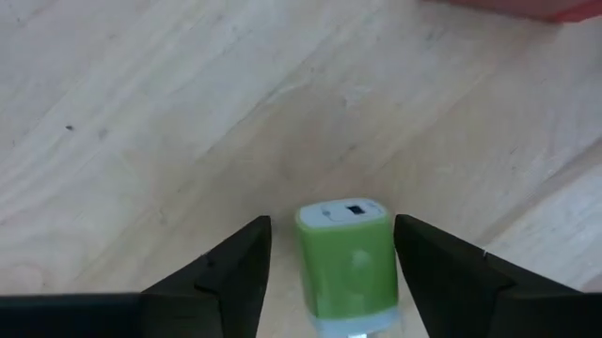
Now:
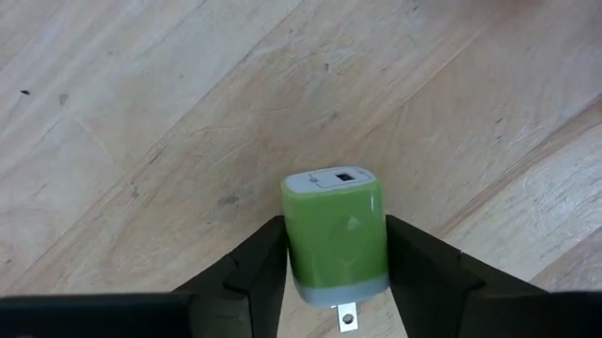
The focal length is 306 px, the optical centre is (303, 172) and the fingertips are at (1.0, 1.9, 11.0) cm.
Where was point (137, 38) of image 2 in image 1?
[171, 78]
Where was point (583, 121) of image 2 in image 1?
[598, 152]
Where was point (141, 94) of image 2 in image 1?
[173, 128]
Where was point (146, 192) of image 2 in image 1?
[173, 220]
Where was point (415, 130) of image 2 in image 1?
[430, 160]
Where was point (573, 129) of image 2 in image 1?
[589, 159]
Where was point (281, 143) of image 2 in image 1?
[301, 174]
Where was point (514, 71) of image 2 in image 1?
[527, 105]
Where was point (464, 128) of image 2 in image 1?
[478, 158]
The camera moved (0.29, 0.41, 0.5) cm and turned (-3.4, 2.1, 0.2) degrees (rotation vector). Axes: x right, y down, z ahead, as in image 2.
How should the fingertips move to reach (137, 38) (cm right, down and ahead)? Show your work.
Match in image 1: (171, 78)
Lens distortion: small
Corrected for the turn = (171, 78) rotated by (3.4, -2.1, -0.2) degrees = (154, 56)
Shift in y = 56 − 38 = 18 px
Pixels from centre = 56 − 172 = -116 px
Depth = (focal length × move down − pixels from centre × move ahead) ÷ shift = (306 × 0.41 − (-116) × 0.5) ÷ 18 = (125.46 − (-58)) ÷ 18 = 183.46 ÷ 18 = 10.2 cm
Right of the camera = (x − centre x) × depth ÷ focal length = (137 − 303) × 10.2 ÷ 306 = -5.5 cm
Down from the camera = (y − centre y) × depth ÷ focal length = (38 − 172) × 10.2 ÷ 306 = -4.5 cm
From the fingertips = (right, down, depth) − fingertips = (-5.5, -4.5, 10.2) − (1.0, 1.9, 11.0) = (-6.5, -6.4, -0.8) cm
Between the fingers? no
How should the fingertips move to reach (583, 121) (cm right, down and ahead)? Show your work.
Match in image 1: (598, 152)
Lens distortion: small
Corrected for the turn = (598, 152) rotated by (3.4, -2.1, -0.2) degrees = (579, 134)
Shift in y = 134 − 121 = 13 px
Pixels from centre = 134 − 172 = -38 px
Depth = (focal length × move down − pixels from centre × move ahead) ÷ shift = (306 × 0.41 − (-38) × 0.5) ÷ 13 = (125.46 − (-19)) ÷ 13 = 144.46 ÷ 13 = 11.1 cm
Right of the camera ≈ 10.3 cm
Down from the camera ≈ -1.9 cm
From the fingertips = (right, down, depth) − fingertips = (10.3, -1.9, 11.1) − (1.0, 1.9, 11.0) = (9.3, -3.8, 0.1) cm
Between the fingers? no
